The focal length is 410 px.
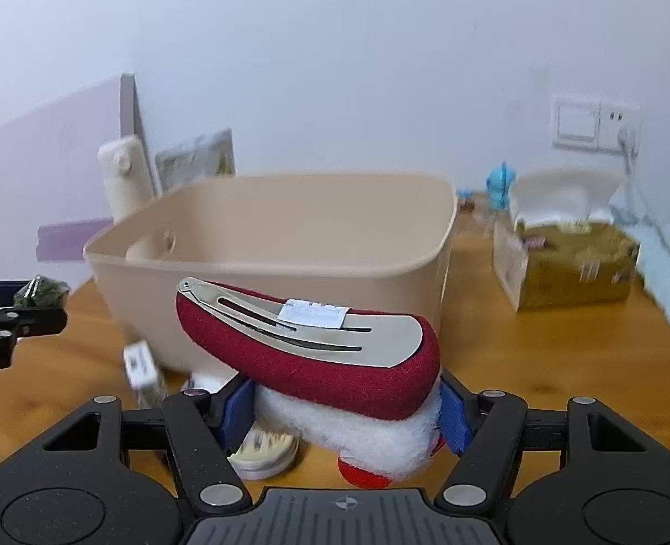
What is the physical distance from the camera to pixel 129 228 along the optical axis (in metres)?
0.374

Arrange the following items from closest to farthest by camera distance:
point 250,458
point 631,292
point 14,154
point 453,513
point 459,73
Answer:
point 453,513 < point 250,458 < point 631,292 < point 459,73 < point 14,154

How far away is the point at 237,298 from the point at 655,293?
437mm

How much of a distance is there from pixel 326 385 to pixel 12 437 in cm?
35.6

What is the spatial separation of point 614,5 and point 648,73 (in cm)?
13.4

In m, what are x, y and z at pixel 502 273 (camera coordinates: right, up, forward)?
(0.176, 0.000, 0.410)

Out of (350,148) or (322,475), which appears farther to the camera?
(350,148)

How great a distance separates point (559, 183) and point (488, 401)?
332mm

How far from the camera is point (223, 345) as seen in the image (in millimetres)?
127

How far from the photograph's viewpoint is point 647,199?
605 mm

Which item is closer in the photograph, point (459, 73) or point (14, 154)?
point (459, 73)

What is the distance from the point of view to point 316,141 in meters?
0.714

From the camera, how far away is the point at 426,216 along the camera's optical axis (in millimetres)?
389

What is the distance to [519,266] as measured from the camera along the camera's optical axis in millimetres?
359

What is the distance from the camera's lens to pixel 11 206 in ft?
2.821

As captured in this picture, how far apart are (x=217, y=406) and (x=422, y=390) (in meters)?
0.055

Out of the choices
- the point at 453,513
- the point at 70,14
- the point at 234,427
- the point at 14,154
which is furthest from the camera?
the point at 14,154

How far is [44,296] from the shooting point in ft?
0.718

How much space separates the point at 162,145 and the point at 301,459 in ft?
2.418

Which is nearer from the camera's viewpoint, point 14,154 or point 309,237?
point 309,237

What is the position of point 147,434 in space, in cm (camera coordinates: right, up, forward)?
(-4.4, -3.8, 8.5)

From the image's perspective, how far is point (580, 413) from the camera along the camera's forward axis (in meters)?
0.077

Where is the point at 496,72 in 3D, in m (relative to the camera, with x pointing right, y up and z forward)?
(0.263, 0.330, 0.585)
